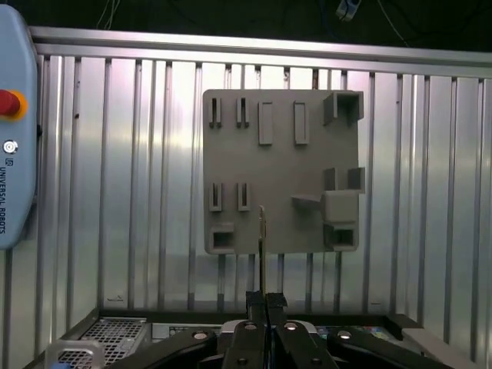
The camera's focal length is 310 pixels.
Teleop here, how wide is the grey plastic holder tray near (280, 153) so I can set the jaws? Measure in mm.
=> 201 millimeters
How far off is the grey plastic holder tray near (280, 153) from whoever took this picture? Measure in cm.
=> 40.5 centimeters
